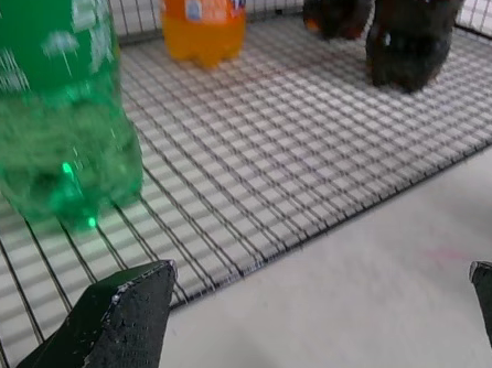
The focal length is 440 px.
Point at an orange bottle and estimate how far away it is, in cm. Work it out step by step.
Position in the image: (202, 15)
Opposite edges: (162, 21), (245, 21)
Apparent size = 245 − 162 = 83 px
Actual size ≈ 5.8 cm
Distance = focal length × actual size ÷ apparent size = 440 × 5.8 ÷ 83 = 30.7 cm
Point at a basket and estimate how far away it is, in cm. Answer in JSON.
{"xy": [297, 151], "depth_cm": 25.4}
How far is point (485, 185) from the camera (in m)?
0.242
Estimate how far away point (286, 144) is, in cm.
25.8
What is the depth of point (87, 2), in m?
0.142
